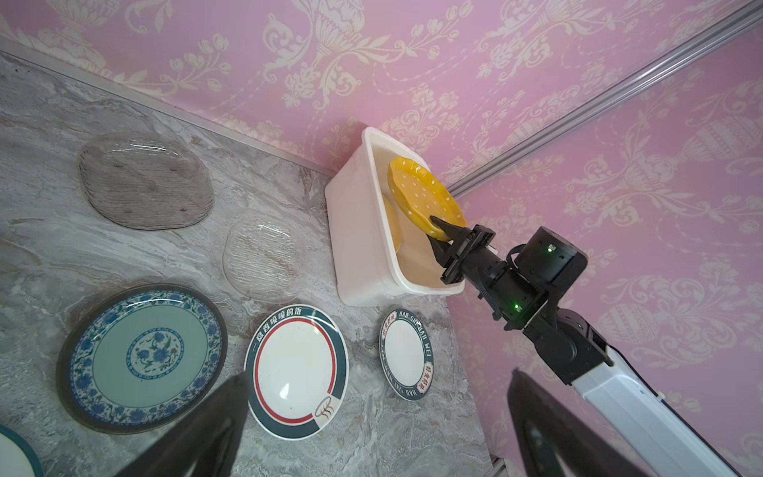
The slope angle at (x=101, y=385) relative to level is 3 deg.
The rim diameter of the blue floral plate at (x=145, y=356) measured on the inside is 5 inches.
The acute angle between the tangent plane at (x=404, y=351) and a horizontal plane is 4 deg.
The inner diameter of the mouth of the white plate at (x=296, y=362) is 6 inches.
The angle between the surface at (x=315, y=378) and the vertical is 89 deg.
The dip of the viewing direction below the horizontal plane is 36 deg.
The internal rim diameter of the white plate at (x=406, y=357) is 6 inches.
